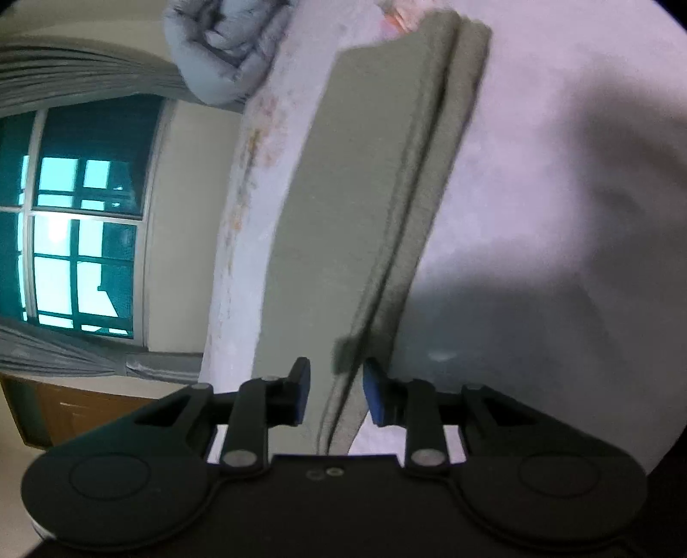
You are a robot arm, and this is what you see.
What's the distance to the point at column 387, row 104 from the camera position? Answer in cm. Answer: 16.5 centimeters
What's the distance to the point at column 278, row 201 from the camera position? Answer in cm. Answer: 37.6 centimeters
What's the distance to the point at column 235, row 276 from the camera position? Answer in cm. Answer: 62.5 centimeters
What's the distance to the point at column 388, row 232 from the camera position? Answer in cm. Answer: 16.2 centimeters
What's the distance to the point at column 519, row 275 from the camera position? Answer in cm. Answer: 10.1 centimeters
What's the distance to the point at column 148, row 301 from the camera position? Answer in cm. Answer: 175.3 centimeters
